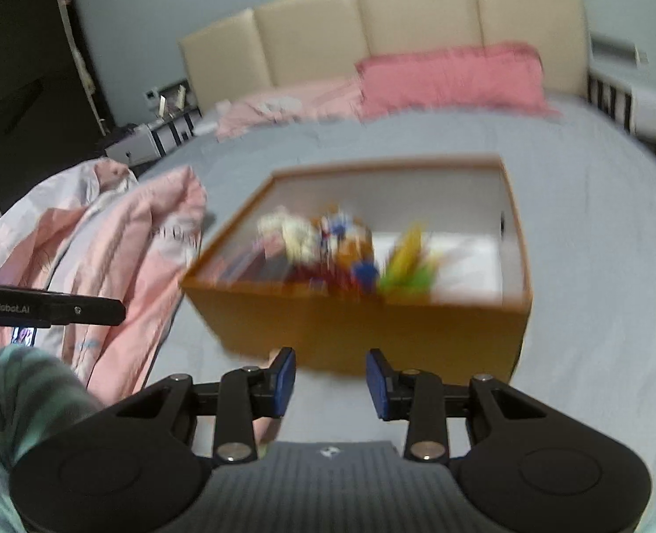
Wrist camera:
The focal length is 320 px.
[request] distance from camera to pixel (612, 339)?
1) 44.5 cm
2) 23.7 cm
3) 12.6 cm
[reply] 2
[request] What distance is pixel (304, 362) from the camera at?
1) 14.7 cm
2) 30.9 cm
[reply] 2
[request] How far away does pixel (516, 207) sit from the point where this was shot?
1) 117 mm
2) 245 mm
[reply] 2
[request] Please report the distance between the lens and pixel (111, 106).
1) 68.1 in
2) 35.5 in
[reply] 1
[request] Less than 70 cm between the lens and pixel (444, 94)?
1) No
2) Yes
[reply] 1
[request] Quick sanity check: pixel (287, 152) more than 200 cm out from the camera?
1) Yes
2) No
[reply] 2
